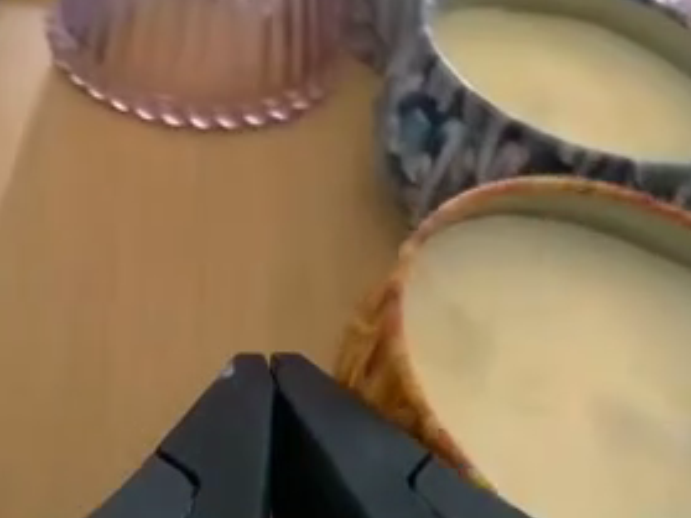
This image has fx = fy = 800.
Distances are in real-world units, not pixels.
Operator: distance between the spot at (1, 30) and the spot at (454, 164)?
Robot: around 36.2 cm
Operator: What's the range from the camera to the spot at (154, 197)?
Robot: around 14.8 cm
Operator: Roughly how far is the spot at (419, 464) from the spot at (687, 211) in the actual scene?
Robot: around 7.7 cm
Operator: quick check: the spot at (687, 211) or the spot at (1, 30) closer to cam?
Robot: the spot at (687, 211)
